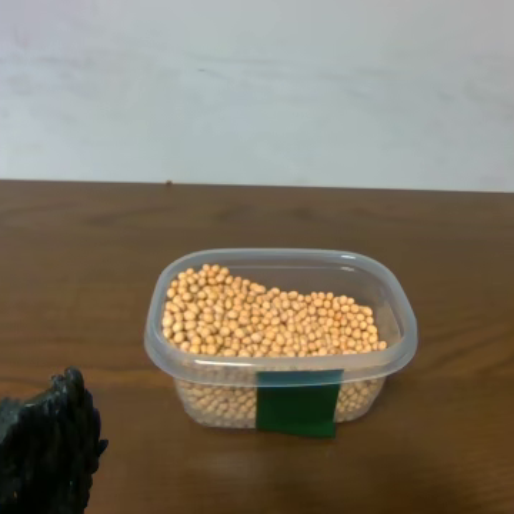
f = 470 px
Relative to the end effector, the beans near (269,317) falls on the left.
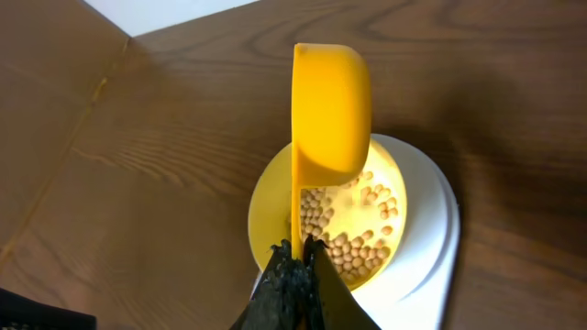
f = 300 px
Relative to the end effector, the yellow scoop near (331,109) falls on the right.
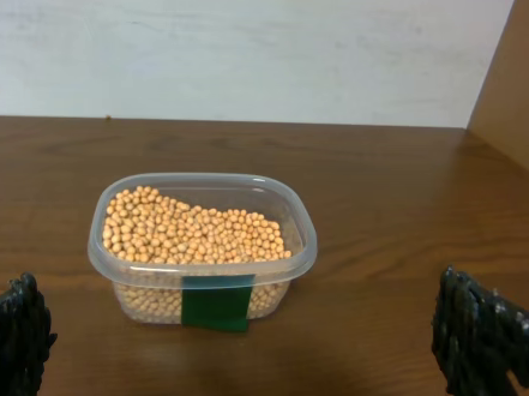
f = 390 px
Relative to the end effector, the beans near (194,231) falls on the left.
